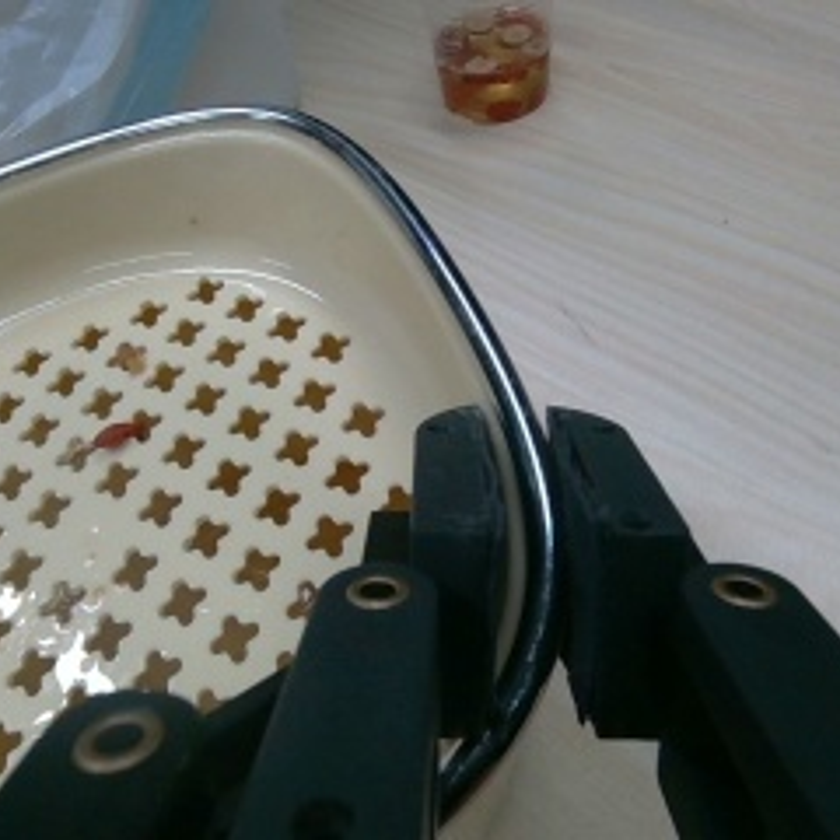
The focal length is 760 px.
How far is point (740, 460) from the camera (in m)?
0.234
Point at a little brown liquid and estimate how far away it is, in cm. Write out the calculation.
Location: (491, 47)
Edge pixels: (439, 64), (547, 64)
Apparent size = 547 − 439 = 108 px
Actual size ≈ 4.7 cm
Distance from the camera = focal length × actual size / apparent size = 760 × 4.7 / 108 = 33.1 cm
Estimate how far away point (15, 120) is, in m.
0.239
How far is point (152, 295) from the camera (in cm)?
16.4
